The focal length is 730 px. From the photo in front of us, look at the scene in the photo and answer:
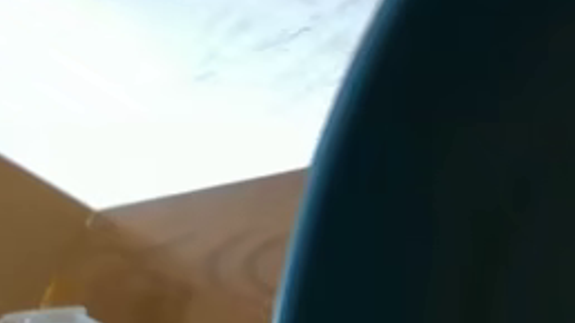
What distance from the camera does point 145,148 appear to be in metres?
0.85

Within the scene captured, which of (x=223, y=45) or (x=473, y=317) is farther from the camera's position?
(x=223, y=45)

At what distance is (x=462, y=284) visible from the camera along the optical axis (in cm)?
10.9

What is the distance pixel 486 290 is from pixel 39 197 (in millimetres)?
1175

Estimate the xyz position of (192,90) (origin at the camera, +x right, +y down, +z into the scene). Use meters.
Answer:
(-0.086, -0.063, 0.659)

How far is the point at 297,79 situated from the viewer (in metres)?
0.56

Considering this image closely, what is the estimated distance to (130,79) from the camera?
69.2 centimetres

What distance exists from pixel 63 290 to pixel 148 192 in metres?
0.26

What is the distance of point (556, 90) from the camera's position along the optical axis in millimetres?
112

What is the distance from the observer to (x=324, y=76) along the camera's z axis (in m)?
0.54

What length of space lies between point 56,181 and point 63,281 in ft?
0.55

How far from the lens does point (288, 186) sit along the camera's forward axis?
2.333 feet

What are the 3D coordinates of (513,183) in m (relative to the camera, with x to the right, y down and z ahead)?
(0.034, 0.004, 0.111)

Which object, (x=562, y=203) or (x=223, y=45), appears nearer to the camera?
(x=562, y=203)

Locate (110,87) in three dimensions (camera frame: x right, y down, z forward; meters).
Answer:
(-0.180, -0.073, 0.736)

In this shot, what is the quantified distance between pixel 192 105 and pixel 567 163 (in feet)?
1.94

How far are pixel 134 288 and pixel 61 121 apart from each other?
22.6 centimetres

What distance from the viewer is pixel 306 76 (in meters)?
0.55

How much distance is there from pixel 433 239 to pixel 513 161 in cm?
1.8

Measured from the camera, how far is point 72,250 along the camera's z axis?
121.7cm
